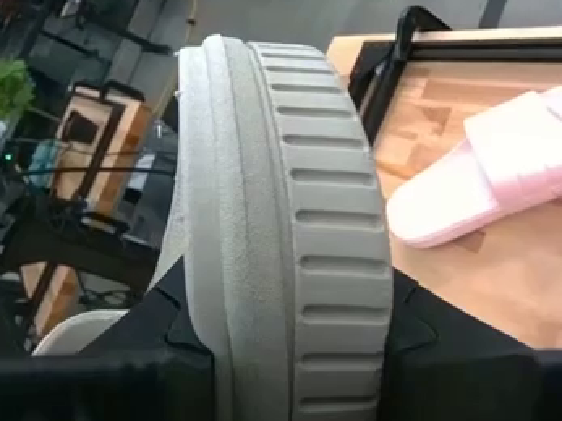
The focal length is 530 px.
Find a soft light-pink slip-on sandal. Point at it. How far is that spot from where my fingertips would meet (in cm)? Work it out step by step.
Where the fingertips would meet: at (283, 239), depth ≈ 10.9 cm
Soft light-pink slip-on sandal: at (544, 144), depth ≈ 45.5 cm
Forward = object depth - fingertip depth = 45.5 - 10.9 = 34.6 cm
Right of the fingertips ≈ 26.1 cm
Down from the fingertips ≈ -2.2 cm
Distance = √(forward² + right² + down²) = √(34.6² + 26.1² + (-2.2)²) = 43.4 cm
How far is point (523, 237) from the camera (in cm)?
48.9
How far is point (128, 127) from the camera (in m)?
1.635
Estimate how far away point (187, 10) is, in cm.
440.5
